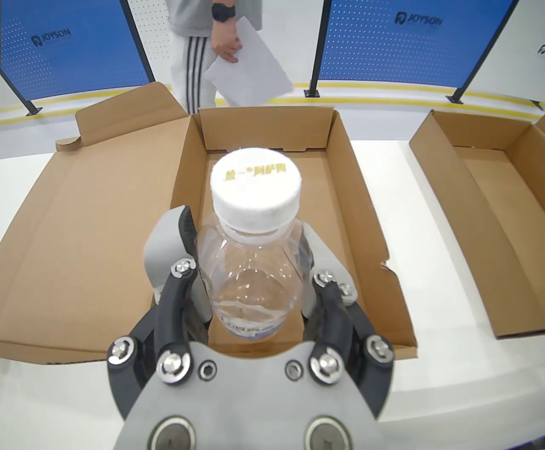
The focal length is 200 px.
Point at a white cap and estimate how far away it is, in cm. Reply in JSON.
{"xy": [255, 187], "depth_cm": 8.1}
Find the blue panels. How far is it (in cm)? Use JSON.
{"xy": [383, 47], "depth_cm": 161.1}
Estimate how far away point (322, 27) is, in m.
1.504
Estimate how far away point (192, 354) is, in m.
0.063
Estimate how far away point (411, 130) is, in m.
1.717
